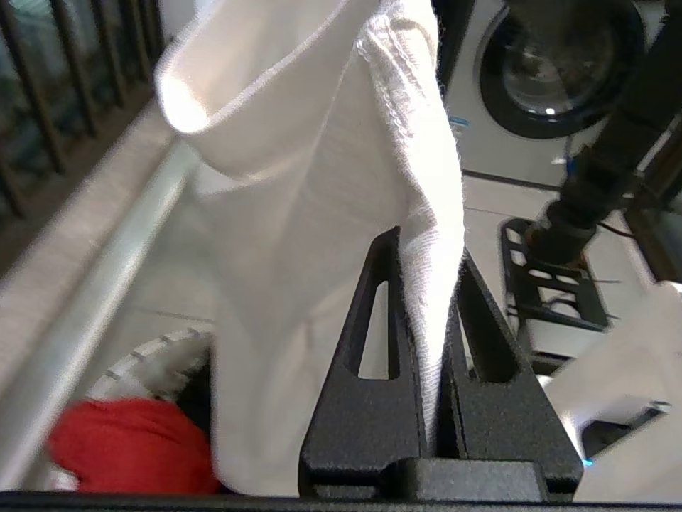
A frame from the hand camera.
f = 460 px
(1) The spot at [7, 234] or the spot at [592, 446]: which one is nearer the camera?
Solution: the spot at [592, 446]
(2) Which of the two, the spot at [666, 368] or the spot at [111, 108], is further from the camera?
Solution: the spot at [111, 108]
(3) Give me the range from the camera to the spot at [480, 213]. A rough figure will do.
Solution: 1499 mm
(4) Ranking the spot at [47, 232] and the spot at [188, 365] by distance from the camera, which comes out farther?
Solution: the spot at [47, 232]
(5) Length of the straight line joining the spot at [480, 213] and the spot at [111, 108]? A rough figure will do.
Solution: 1080 mm
